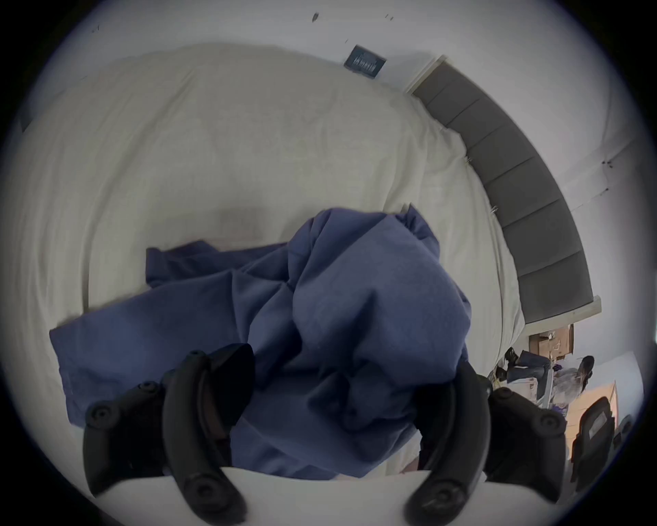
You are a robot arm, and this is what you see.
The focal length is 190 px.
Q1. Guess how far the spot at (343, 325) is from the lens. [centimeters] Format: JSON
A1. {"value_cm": 8.3}

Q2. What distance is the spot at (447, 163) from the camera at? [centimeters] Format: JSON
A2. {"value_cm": 41.3}

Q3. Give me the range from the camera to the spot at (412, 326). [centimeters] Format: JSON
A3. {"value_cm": 6.9}

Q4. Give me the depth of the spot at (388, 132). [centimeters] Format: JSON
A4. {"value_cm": 33.8}

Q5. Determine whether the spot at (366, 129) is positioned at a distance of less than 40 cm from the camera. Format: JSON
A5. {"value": true}

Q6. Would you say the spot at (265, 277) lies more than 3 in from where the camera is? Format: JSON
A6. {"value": true}

